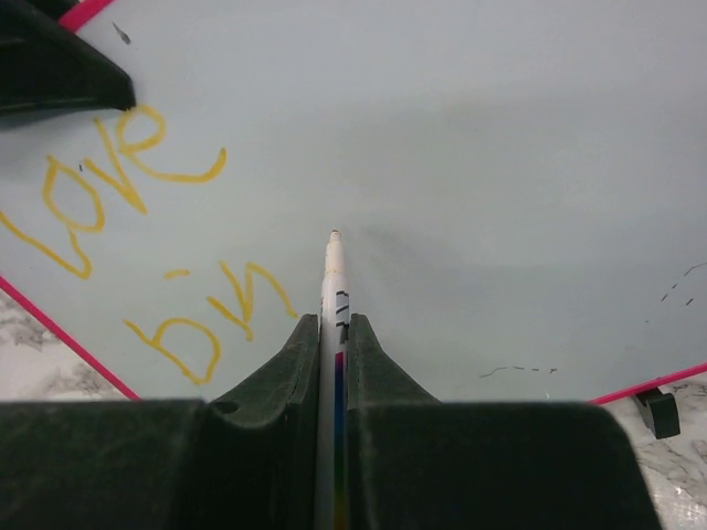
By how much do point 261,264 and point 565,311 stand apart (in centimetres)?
15.7

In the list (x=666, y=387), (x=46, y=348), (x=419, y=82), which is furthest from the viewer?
(x=46, y=348)

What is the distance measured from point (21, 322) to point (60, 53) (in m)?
0.454

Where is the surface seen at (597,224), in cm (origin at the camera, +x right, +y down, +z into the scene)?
(11.1, -2.0, 19.8)

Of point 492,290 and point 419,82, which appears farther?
point 492,290

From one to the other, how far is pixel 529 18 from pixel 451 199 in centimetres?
7.4

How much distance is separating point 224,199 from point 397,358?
4.93 inches

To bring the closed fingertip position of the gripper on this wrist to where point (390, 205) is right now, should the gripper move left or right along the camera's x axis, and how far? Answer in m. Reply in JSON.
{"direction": "right", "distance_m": 0.021}

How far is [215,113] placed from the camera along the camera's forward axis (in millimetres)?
177

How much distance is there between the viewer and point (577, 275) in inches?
8.36

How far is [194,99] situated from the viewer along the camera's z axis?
175 mm

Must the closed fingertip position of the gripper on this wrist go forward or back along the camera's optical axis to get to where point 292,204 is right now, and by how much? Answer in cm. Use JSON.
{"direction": "forward", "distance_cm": 4.8}

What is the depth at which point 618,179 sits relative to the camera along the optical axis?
0.616 feet

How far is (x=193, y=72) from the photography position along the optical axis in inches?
6.69

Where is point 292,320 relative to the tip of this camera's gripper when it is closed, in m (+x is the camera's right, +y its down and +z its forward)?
(-0.028, 0.009, 0.083)

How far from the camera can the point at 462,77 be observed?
0.552 ft

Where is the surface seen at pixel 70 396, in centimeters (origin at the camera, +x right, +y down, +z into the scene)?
(-29.7, 13.4, 44.5)

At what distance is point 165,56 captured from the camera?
167 mm

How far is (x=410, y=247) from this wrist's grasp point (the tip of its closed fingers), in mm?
72

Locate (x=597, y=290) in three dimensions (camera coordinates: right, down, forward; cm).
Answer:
(12.1, 1.2, 21.7)

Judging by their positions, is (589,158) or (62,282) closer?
(589,158)

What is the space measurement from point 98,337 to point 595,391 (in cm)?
28.8

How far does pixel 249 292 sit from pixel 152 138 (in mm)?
85

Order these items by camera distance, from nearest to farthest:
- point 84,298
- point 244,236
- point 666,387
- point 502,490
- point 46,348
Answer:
point 502,490
point 244,236
point 84,298
point 666,387
point 46,348

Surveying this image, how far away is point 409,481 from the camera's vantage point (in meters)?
0.031

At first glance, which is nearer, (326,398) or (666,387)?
(326,398)

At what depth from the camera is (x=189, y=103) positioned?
6.92 inches
